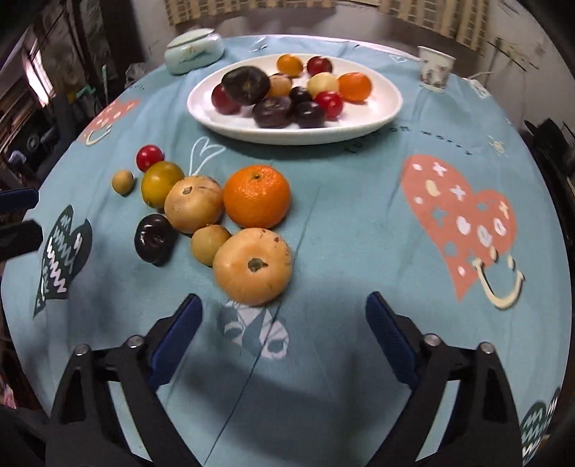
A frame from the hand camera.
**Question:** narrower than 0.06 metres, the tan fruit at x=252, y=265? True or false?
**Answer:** true

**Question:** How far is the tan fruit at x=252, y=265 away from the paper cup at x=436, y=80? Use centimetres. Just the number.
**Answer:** 42.3

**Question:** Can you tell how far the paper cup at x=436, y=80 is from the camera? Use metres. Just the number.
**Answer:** 0.245

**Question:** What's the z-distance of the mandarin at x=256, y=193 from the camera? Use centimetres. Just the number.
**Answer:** 13.1

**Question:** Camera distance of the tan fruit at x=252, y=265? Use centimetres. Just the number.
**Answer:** 11.4

